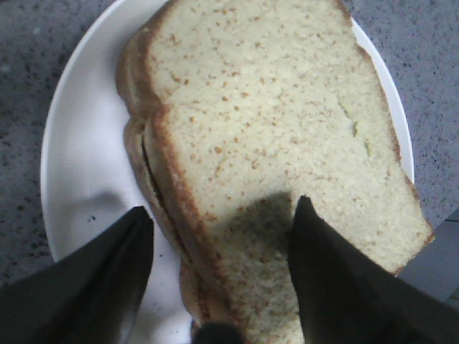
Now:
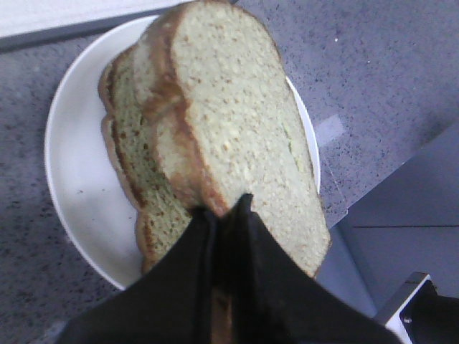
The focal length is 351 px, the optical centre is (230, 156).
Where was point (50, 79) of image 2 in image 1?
[56, 47]
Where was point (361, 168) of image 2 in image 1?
[447, 182]
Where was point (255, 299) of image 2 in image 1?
on the gripper
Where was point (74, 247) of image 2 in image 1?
hidden
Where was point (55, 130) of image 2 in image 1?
[59, 128]
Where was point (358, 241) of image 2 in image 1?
hidden
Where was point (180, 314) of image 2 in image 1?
on the gripper
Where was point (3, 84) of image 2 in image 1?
out of view
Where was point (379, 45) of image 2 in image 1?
out of view
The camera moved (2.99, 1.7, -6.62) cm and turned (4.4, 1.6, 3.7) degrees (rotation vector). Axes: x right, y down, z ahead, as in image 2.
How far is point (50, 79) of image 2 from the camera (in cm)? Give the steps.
In image 1: (56, 47)
Lens distortion: small
With the camera's turn undone = (56, 47) rotated by (-4.4, -1.6, -3.7) degrees = (41, 86)
Shift in x = 41 - 50 = -9 px, too small to triangulate
Estimated depth ≈ 20.0 cm
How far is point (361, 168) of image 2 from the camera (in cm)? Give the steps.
In image 1: (447, 182)
Lens distortion: small
With the camera's turn undone = (447, 182) rotated by (-4.4, -1.6, -3.7) degrees = (437, 195)
Shift in x = 437 - 361 = 76 px
Pixels from centre = 437 - 230 = 207 px
Depth = (focal length × move right - pixels from centre × move ahead) / shift = (351 × 2.99 - 207 × (-6.62)) / 76 = (1049.49 - (-1370.34)) / 76 = 2419.83 / 76 = 31.8 cm
